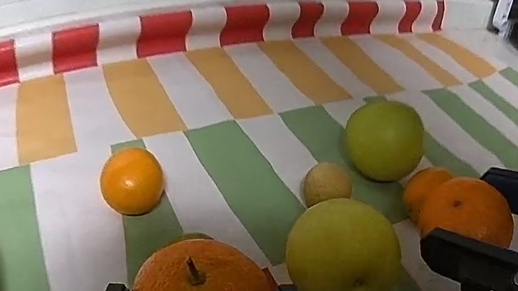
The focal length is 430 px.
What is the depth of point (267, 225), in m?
0.221
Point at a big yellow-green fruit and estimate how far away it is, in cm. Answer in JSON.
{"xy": [343, 248], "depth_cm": 16.2}
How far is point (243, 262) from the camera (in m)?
0.116
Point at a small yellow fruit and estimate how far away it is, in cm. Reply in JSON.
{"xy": [328, 182], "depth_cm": 21.7}
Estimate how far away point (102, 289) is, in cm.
18.9
